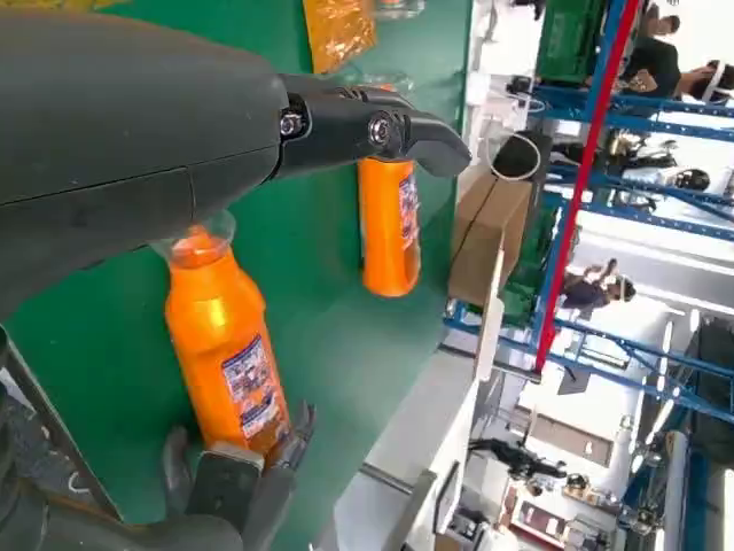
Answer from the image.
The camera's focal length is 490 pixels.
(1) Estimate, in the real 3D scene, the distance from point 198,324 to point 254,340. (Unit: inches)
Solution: Best guess: 1.9in.
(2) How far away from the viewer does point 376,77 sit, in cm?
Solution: 58.3cm from the camera.
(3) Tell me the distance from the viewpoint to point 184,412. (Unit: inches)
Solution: Approximately 17.8in.
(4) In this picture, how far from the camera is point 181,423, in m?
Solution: Around 0.453m.
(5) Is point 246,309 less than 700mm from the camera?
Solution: Yes
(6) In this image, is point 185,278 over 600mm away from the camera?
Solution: No
